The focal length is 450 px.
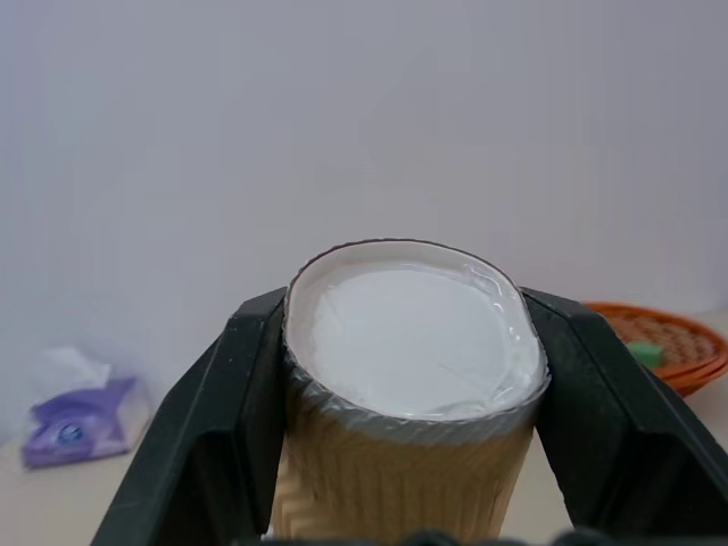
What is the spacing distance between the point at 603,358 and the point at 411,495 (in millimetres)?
38

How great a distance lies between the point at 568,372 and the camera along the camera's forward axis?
7.4 centimetres

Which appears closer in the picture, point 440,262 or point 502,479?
point 502,479

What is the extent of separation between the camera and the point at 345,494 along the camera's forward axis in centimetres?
7.9

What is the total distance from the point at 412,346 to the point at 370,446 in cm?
2.1

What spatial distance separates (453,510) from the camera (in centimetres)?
8.1

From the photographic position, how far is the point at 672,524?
62 millimetres

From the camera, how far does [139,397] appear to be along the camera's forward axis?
2.184 feet

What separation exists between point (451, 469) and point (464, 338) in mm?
24

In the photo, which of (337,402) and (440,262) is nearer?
(337,402)

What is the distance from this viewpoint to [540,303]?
90mm

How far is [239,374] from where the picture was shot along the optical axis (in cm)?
6.5

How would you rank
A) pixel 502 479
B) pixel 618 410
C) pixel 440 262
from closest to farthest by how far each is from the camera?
pixel 618 410
pixel 502 479
pixel 440 262

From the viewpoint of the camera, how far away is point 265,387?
7.1 cm

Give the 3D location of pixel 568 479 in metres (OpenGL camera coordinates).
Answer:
(0.032, -0.033, -0.071)

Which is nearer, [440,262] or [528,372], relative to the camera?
[528,372]

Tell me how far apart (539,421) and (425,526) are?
28 mm

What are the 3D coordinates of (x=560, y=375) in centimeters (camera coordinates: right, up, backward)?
(3.3, -1.8, -7.7)

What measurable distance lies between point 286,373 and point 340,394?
13 millimetres

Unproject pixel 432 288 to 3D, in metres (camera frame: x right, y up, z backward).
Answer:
(0.015, -0.004, -0.101)

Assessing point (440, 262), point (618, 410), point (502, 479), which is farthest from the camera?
point (440, 262)

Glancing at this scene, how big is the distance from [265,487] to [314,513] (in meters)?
0.024

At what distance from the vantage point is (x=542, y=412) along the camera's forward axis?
8.2 centimetres
